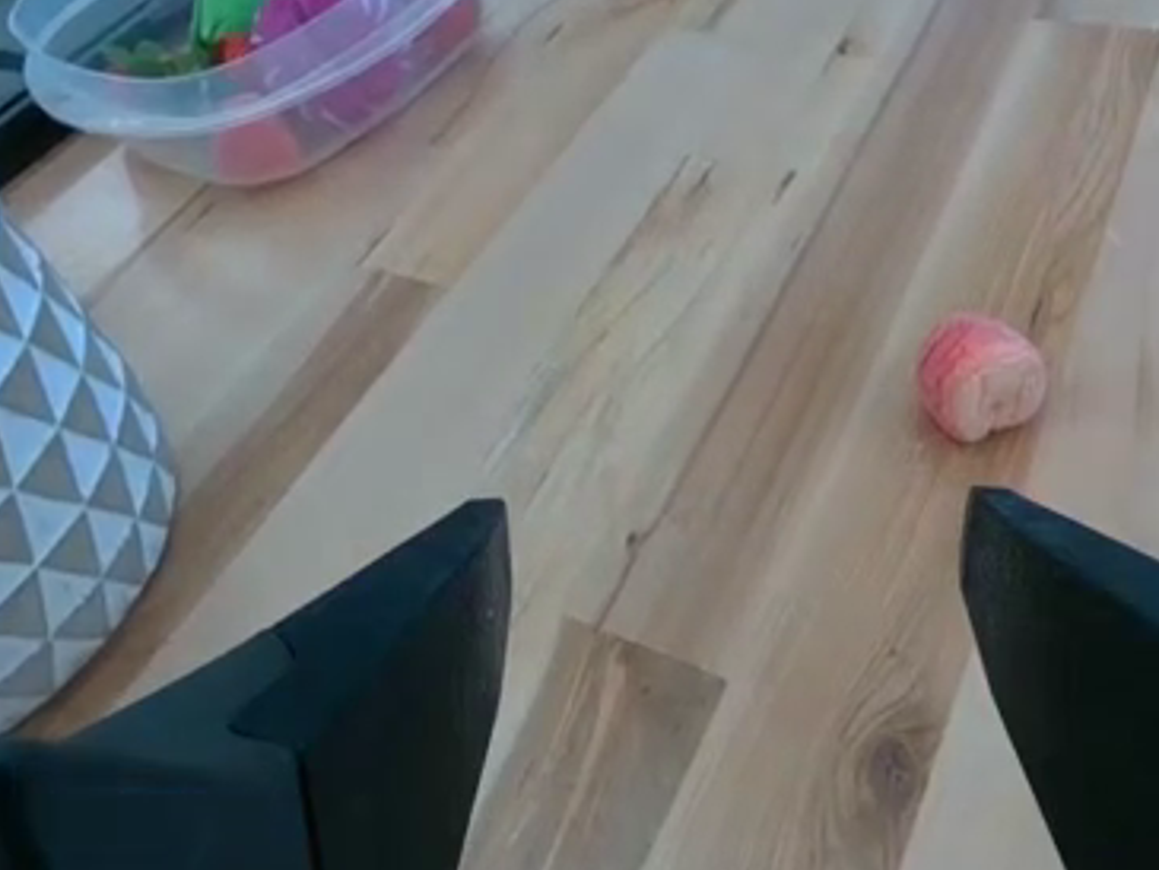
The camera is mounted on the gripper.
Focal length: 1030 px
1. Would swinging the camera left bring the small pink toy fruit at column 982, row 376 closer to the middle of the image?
no
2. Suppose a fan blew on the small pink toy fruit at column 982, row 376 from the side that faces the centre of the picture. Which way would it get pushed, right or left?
right
